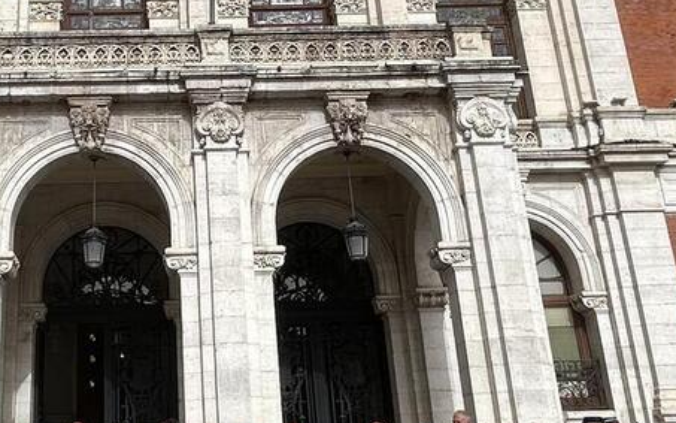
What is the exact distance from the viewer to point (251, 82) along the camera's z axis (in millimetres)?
13110

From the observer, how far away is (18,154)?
12.5m

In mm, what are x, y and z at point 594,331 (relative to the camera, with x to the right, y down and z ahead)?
(5027, 2360, 17227)

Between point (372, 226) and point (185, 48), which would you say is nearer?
point (185, 48)

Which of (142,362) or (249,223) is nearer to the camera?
(249,223)

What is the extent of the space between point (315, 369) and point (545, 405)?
19.6 ft

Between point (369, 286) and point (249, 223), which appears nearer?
point (249, 223)

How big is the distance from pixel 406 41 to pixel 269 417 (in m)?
6.60

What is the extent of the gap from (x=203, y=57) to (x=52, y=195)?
4.80m

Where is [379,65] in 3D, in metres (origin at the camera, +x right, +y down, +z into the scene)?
(0.64, -2.37, 13.46)

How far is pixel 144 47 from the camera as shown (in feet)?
44.3

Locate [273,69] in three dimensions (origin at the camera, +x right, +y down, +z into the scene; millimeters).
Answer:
(-1066, -2303, 13331)

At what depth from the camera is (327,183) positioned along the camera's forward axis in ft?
55.7

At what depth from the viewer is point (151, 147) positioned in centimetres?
1292

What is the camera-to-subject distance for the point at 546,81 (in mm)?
18679

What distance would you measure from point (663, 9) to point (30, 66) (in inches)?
553

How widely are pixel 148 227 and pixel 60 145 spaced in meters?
3.96

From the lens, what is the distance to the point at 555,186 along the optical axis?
17.8m

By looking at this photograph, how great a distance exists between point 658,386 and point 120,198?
1095 cm

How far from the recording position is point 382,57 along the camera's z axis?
1395 centimetres

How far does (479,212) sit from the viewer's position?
43.2ft
